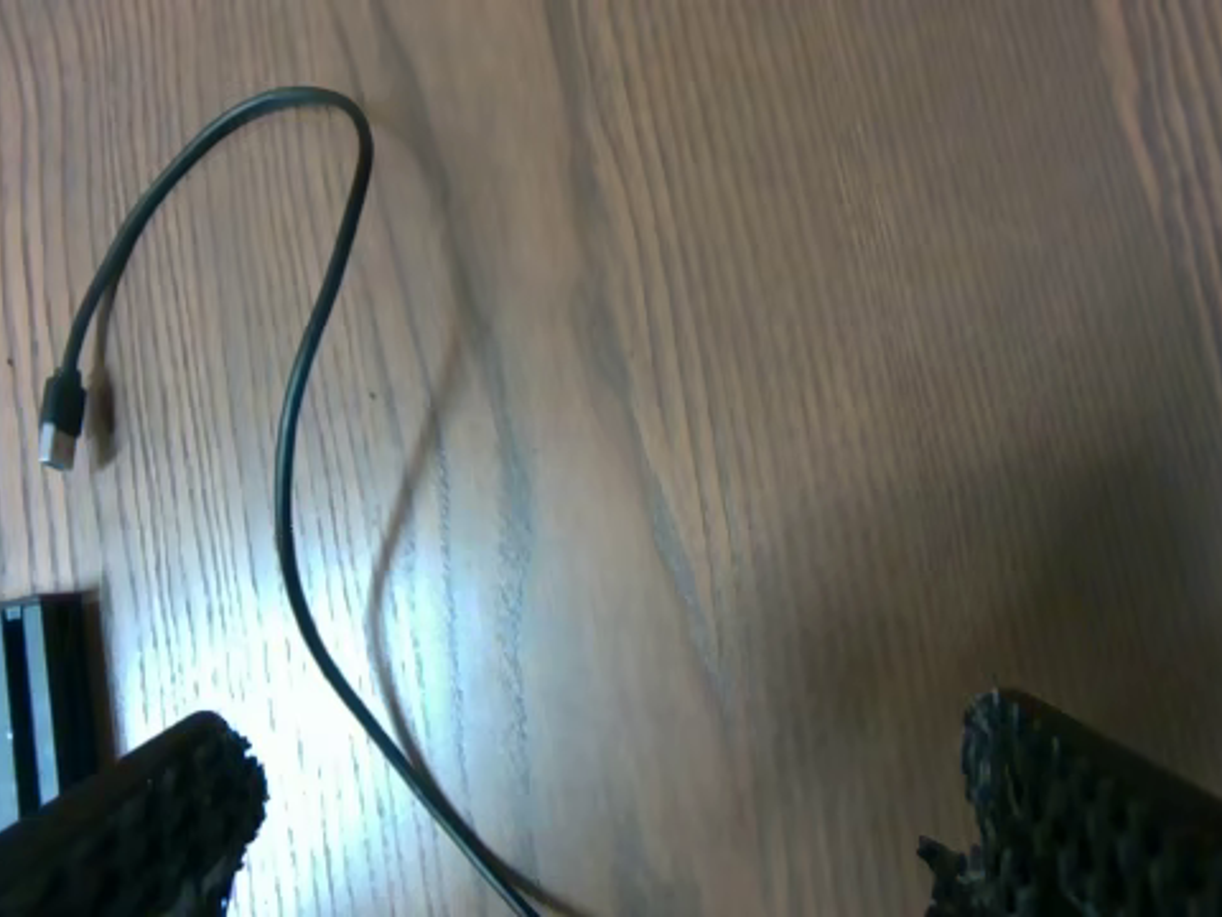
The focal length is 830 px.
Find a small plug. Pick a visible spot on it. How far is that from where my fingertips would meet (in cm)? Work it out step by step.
Where the fingertips would meet: pixel (589, 753), depth: about 9.5 cm
Small plug: pixel (64, 390), depth: about 27.8 cm
Ahead = object depth - fingertip depth = 27.8 - 9.5 = 18.3 cm
Right of the fingertips: about -18.0 cm
Down from the fingertips: about -5.7 cm
Distance = sqrt(ahead^2 + right^2 + down^2) = sqrt(18.3^2 + (-18.0)^2 + (-5.7)^2) = 26.3 cm
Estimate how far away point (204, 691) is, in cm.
27.1
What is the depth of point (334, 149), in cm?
29.8
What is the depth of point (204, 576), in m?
0.277
